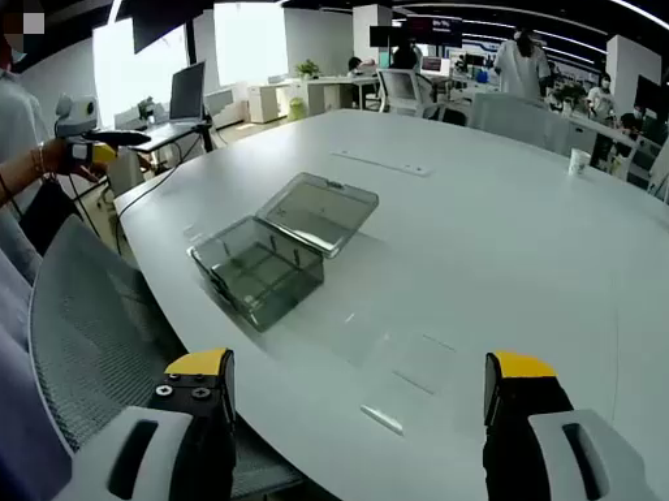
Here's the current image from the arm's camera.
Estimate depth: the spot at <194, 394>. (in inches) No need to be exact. 3 in
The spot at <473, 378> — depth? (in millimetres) 230 mm
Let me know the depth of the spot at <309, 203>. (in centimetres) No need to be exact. 42 cm
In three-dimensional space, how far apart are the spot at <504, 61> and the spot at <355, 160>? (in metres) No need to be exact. 2.00 m
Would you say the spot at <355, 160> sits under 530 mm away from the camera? No
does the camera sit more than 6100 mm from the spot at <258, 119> No
